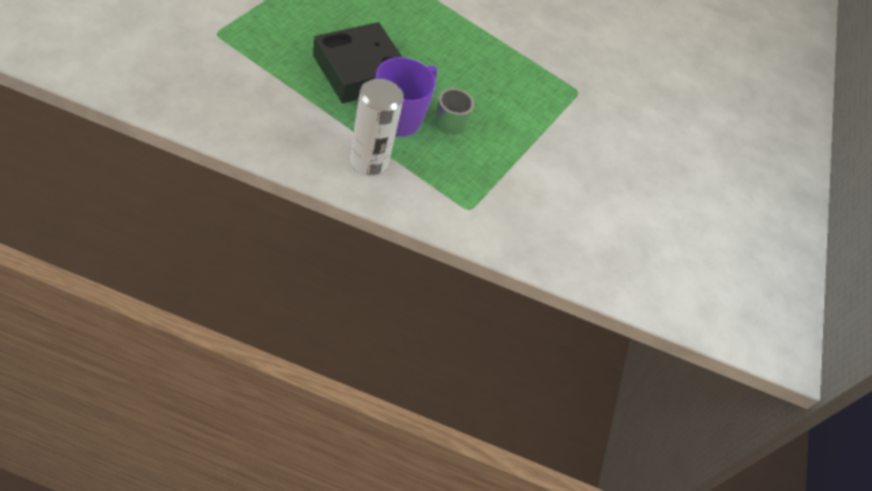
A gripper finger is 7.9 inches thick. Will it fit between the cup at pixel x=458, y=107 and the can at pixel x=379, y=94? No
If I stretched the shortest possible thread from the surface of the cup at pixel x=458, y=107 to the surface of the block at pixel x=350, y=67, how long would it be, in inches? 2.4
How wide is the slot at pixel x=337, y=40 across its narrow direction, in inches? 0.9
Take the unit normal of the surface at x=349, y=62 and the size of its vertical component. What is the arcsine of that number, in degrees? 90
